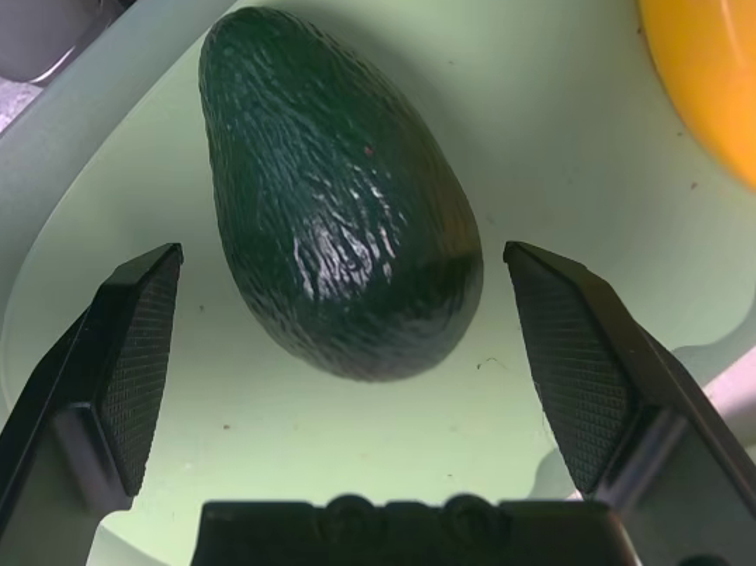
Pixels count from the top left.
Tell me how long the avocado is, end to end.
9.9 centimeters
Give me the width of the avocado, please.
5.6 centimeters
